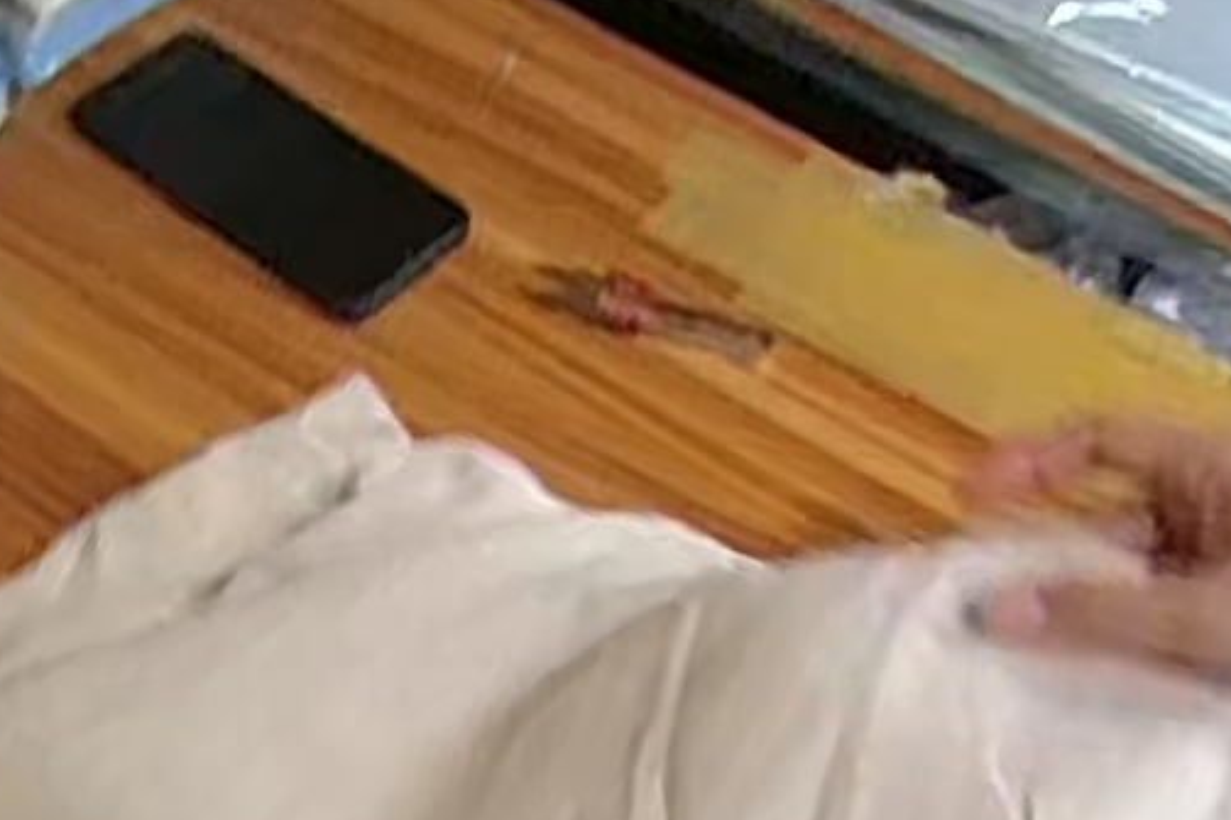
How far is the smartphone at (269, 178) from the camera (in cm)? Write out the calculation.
Edges: (123, 69), (420, 277)
Actual size across the line of sight ≈ 15.7 cm
Size in pixels = √((420 − 123)² + (277 − 69)²) = 363 px
Focal length ≈ 1930 px
Distance = focal length × actual size ÷ size in pixels = 1930 × 15.7 ÷ 363 = 83.5 cm
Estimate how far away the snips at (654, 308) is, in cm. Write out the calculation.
Edges: (535, 274), (768, 352)
Actual size across the line of sight ≈ 10.2 cm
Size in pixels = √((768 − 535)² + (352 − 274)²) = 246 px
Distance = focal length × actual size ÷ size in pixels = 1930 × 10.2 ÷ 246 = 80.0 cm
